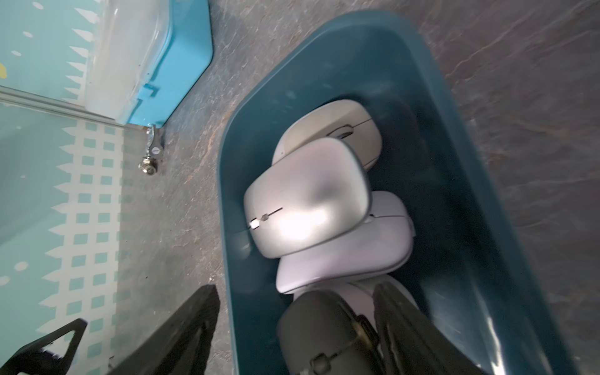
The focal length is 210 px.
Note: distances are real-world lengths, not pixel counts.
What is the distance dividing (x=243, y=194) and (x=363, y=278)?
116 mm

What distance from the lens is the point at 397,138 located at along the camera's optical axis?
0.148 metres

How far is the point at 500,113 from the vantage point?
0.386 ft

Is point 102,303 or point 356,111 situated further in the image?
point 102,303

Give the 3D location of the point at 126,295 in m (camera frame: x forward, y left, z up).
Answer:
(0.568, 0.458, -0.289)

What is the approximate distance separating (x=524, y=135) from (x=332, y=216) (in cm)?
10.9

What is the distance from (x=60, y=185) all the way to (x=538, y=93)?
100.5cm

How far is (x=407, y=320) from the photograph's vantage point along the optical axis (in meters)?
0.073

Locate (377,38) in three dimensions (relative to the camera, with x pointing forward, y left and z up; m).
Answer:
(0.113, -0.044, 0.071)

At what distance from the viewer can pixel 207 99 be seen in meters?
0.351

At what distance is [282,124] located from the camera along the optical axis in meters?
0.192

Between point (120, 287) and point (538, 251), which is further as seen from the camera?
point (120, 287)

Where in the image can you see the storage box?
(448, 146)

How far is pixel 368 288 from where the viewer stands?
12.0cm

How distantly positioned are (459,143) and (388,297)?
6.1 centimetres

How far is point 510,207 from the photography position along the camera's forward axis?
0.112 m

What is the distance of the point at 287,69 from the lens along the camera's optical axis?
0.473ft

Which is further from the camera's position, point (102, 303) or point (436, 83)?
point (102, 303)
